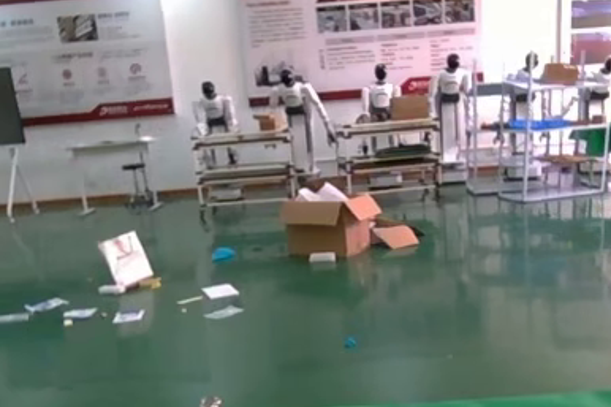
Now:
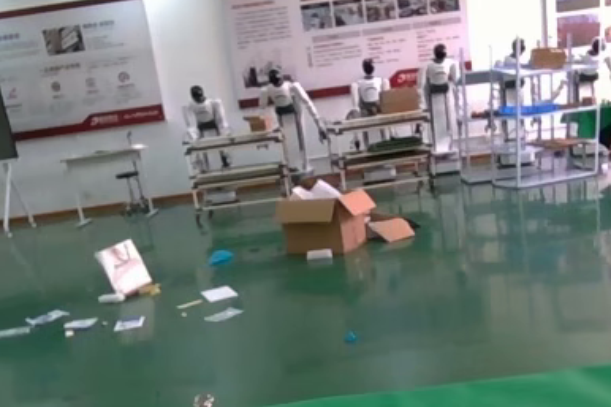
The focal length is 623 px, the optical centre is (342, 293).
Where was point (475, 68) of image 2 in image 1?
[487, 80]
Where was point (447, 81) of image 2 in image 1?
[458, 91]
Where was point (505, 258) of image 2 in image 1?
[507, 271]
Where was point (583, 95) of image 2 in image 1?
[593, 113]
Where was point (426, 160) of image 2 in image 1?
[433, 169]
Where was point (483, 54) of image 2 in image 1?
[496, 66]
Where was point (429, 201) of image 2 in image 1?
[434, 210]
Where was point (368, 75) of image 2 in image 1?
[379, 80]
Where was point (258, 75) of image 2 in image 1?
[270, 74]
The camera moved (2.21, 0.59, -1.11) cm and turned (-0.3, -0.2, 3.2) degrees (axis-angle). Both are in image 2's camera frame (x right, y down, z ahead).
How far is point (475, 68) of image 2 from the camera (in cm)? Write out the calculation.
In image 1: (487, 80)
Lens distortion: small
Without the rotation = (487, 80) rotated by (0.3, 0.2, -3.2) degrees = (477, 68)
Parallax in x = 477 − 475 = 2 px, too small to triangulate
Depth ≈ 686.6 cm
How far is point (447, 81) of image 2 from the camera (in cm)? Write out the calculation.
In image 1: (458, 91)
Lens distortion: small
Without the rotation = (458, 91) rotated by (0.3, 0.2, -3.2) degrees = (449, 81)
Parallax in x = 449 − 447 = 2 px, too small to triangulate
Depth ≈ 681.2 cm
